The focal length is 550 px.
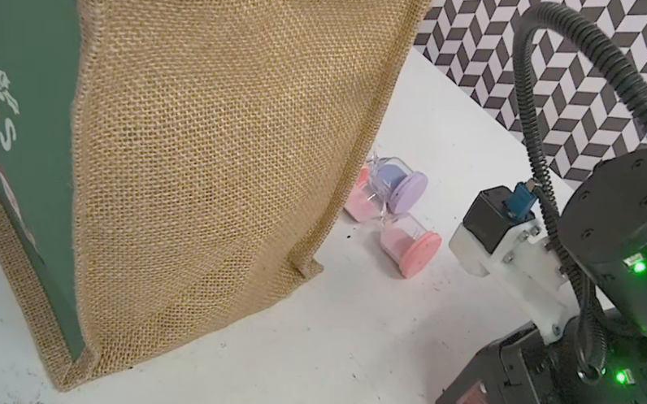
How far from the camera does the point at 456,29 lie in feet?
2.443

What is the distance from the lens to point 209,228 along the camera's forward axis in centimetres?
28.0

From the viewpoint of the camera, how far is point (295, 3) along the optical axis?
22.9 cm

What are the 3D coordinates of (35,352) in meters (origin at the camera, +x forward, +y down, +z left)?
(0.309, 0.076, 0.154)

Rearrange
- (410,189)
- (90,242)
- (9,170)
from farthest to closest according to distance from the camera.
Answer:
(410,189)
(9,170)
(90,242)

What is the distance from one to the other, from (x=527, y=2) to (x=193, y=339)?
565 millimetres

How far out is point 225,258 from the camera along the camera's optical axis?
0.997 feet

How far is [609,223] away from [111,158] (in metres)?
0.204

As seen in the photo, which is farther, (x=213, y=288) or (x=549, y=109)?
(x=549, y=109)

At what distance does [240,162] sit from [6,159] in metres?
0.126

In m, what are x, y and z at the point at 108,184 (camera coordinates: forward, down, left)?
(0.229, -0.006, 0.086)

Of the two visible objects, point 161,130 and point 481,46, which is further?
point 481,46

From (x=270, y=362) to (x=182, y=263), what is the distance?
9.9 centimetres

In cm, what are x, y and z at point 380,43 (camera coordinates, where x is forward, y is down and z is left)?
(27.7, -7.6, -3.1)

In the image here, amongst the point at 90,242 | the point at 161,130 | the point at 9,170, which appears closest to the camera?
the point at 161,130

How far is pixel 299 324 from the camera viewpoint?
1.229 ft

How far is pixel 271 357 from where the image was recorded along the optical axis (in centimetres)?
35.2

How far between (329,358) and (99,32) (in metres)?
0.248

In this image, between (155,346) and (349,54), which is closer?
(349,54)

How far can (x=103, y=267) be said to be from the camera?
26.3cm

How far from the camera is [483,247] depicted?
326mm

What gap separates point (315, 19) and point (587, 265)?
154 millimetres

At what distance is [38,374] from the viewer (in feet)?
0.993
